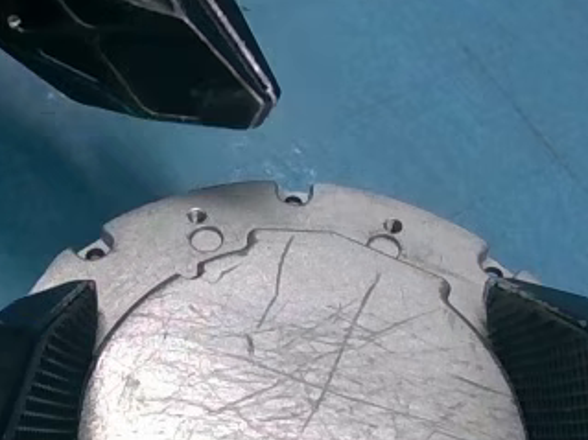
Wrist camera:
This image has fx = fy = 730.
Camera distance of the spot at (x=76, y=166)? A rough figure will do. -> 7 inches.
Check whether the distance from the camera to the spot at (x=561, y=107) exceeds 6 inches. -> Yes.
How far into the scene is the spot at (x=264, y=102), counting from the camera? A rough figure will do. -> 4 inches.
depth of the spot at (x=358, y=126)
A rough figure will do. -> 8 inches.
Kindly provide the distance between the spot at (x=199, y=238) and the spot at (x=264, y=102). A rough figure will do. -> 1 inch.
